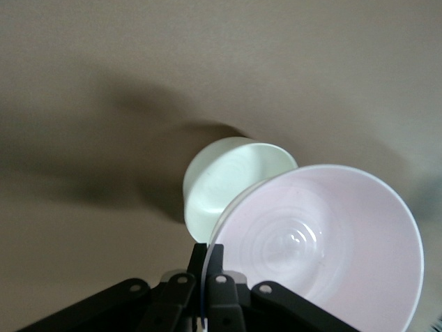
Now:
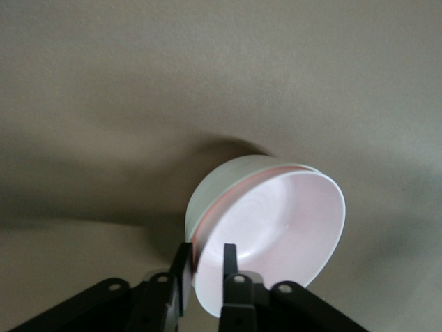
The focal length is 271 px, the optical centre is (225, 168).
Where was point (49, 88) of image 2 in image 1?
[94, 84]
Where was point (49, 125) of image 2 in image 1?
[92, 111]
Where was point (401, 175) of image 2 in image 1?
[357, 159]
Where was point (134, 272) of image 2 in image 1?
[145, 226]
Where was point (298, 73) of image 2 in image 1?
[275, 77]
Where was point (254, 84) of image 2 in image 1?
[242, 85]
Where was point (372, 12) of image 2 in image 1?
[332, 33]
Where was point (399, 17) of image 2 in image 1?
[353, 37]
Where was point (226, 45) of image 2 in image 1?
[222, 56]
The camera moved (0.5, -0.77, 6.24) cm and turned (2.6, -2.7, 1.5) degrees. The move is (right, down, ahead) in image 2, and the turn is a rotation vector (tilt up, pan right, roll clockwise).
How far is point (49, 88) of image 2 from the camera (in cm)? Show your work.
In image 1: (94, 84)
Lens distortion: small
Corrected for the turn = (94, 84) rotated by (-2.6, 2.7, -1.5) degrees = (109, 102)
Disparity in x = 109 - 49 = 60 px
Pixels from centre = 109 - 225 = -116 px
Depth = (focal length · move right - pixels from centre · move ahead) / disparity = (271 · 0.5 - (-116) · 6.24) / 60 = (135.5 - (-723.84)) / 60 = 859.34 / 60 = 14.3 cm
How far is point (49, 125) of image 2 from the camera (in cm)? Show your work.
In image 1: (92, 111)
Lens distortion: small
Corrected for the turn = (92, 111) rotated by (-2.6, 2.7, -1.5) degrees = (107, 128)
Disparity in x = 107 - 49 = 58 px
Pixels from centre = 107 - 225 = -118 px
Depth = (focal length · move right - pixels from centre · move ahead) / disparity = (271 · 0.5 - (-118) · 6.24) / 58 = (135.5 - (-736.32)) / 58 = 871.82 / 58 = 15.0 cm
